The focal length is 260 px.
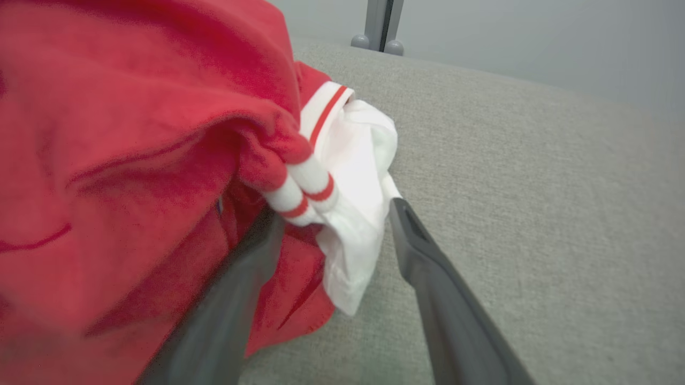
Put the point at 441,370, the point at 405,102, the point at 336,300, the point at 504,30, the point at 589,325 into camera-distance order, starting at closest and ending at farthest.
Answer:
the point at 441,370 < the point at 336,300 < the point at 589,325 < the point at 405,102 < the point at 504,30

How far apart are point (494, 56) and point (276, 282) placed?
1.880ft

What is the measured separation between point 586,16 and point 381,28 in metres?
0.336

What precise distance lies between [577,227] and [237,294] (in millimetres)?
191

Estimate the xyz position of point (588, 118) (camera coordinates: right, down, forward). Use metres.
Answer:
(0.225, -0.064, 0.229)

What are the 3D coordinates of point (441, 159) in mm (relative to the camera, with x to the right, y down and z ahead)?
(68, -20, 177)

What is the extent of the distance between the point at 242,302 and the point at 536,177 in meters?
0.195

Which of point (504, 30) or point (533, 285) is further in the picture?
point (504, 30)

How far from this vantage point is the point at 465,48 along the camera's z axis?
0.488 meters

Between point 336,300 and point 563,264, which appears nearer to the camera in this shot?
point 336,300

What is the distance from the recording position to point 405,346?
0.371 ft

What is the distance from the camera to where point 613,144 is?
0.208 metres

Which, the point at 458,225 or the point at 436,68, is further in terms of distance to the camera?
the point at 436,68

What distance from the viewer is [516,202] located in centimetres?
16.1

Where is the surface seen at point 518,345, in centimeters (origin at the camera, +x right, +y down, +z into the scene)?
(8.1, 7.2, 11.6)

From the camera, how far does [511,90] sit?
0.252 meters

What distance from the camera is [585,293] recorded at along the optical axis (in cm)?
13.2

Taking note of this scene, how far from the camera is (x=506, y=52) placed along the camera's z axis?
47.3cm

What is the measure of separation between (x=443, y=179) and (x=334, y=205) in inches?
4.10

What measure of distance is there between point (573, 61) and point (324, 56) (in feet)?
1.578

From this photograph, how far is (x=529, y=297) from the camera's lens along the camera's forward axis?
0.422 feet

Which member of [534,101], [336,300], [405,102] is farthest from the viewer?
[534,101]

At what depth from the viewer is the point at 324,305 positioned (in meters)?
0.111
